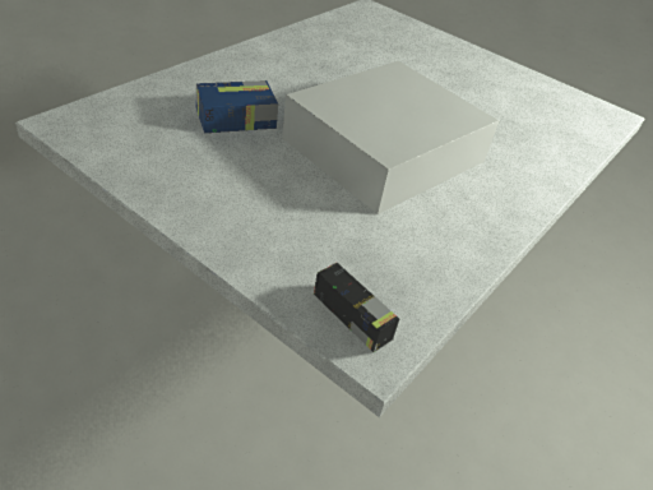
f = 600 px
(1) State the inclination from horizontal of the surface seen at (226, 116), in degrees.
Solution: about 90°
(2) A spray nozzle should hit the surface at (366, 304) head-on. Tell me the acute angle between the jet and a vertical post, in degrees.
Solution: about 0°
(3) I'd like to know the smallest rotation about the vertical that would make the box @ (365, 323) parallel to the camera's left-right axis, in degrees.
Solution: about 49°
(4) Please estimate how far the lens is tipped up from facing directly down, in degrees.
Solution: about 47°
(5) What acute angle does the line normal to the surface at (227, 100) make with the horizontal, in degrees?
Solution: about 88°
